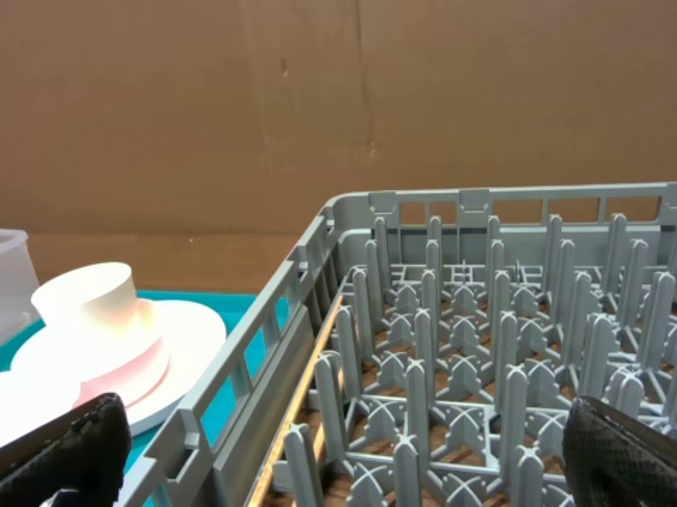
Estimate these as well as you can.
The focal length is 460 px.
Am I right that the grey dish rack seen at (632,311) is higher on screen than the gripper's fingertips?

Yes.

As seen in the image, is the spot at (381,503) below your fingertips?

Yes.

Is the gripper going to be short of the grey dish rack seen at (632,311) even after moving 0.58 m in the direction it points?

No.

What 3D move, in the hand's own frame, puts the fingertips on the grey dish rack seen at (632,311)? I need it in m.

Right by 0.236 m; down by 0.130 m; forward by 0.252 m.

